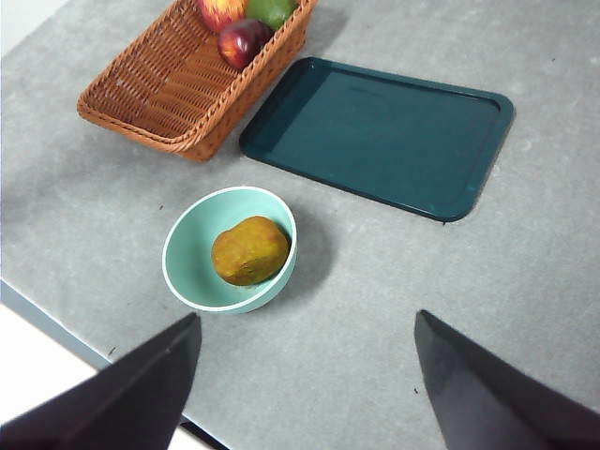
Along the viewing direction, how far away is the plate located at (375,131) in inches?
17.9 inches.
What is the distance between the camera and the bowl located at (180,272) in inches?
14.8 inches.
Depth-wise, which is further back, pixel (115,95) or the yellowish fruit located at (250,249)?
Pixel (115,95).
